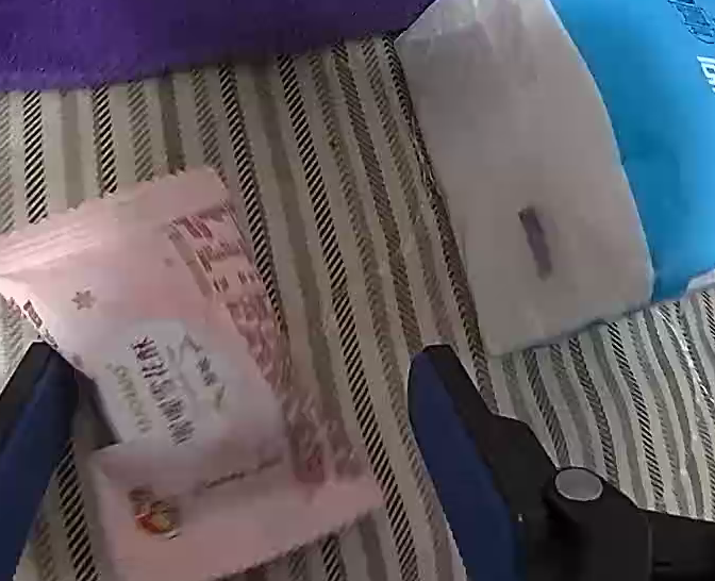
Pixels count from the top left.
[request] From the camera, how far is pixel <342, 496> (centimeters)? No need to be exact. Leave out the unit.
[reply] 13
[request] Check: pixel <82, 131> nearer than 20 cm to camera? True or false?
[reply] True.
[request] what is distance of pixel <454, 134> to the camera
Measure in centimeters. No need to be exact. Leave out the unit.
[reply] 15
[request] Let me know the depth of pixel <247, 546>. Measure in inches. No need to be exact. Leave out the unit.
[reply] 5
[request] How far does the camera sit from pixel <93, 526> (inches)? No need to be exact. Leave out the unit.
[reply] 4
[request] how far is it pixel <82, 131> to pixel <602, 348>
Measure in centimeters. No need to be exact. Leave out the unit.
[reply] 14
